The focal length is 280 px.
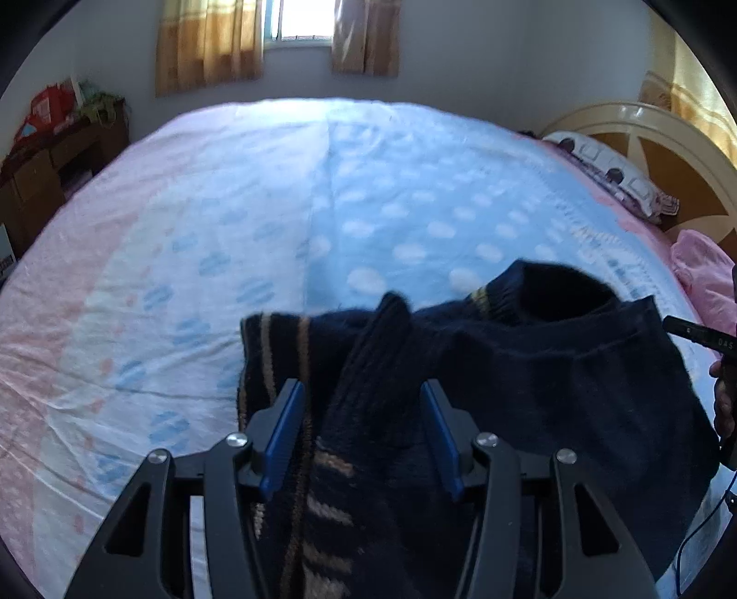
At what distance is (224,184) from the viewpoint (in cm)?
30.7

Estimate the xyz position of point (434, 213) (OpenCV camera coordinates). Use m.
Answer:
(0.084, -0.114, 0.299)

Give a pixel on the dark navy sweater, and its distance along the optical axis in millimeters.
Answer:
[529,377], 140 millimeters

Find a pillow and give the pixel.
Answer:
[607, 175]

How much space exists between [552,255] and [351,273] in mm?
255

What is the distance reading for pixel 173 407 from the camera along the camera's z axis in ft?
0.450

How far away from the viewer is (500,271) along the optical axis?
0.808ft

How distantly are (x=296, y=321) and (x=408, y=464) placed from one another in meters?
0.085

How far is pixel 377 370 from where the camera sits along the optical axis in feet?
0.409

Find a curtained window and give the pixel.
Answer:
[300, 23]

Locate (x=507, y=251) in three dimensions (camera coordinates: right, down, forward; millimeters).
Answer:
(160, -68, 271)

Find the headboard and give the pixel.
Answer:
(645, 134)

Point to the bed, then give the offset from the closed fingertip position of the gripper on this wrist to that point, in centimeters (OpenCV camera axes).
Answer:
(322, 221), offset (-3.7, -12.5, 13.3)

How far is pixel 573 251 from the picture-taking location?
0.303m

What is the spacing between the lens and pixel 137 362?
150mm

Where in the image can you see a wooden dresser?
(50, 161)

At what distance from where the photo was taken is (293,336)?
0.134 meters

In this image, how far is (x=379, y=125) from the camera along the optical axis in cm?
53.8

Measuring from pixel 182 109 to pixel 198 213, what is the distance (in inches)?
72.44

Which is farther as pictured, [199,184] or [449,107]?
[449,107]

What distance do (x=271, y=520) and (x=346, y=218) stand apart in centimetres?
25.9

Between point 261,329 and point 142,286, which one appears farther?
point 142,286

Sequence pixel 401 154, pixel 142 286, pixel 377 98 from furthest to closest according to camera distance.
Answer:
pixel 377 98 → pixel 401 154 → pixel 142 286
